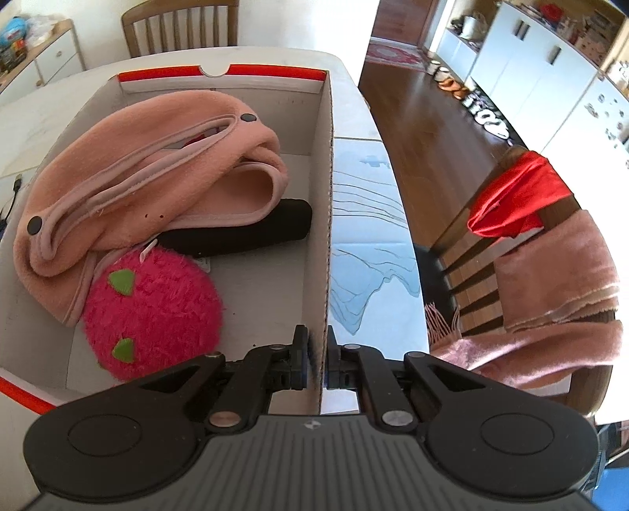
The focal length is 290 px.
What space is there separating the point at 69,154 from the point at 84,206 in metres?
0.04

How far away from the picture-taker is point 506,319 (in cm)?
41.4

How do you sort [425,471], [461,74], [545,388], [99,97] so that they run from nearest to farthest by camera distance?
[425,471], [99,97], [545,388], [461,74]

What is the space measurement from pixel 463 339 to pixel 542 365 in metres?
0.20

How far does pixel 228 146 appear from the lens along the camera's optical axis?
168 mm

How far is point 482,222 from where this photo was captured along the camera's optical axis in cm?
45.1

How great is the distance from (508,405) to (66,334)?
0.28 m

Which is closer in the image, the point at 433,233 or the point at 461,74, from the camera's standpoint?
the point at 433,233

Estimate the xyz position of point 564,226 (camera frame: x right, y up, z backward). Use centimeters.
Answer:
(37.3, 5.1, -31.4)

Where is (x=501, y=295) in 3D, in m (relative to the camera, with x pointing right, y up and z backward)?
(0.327, -0.059, -0.431)

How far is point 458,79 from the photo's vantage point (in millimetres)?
1920

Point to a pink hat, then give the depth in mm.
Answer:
(157,177), 156 mm

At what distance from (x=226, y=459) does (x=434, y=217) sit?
1346 millimetres

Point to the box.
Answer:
[324,197]

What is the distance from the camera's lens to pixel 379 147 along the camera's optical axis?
325mm

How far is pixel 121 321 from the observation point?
0.14 m

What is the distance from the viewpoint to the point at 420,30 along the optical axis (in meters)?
2.07

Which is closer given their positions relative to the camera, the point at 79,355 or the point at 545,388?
the point at 79,355

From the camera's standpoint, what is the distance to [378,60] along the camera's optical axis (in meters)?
1.94
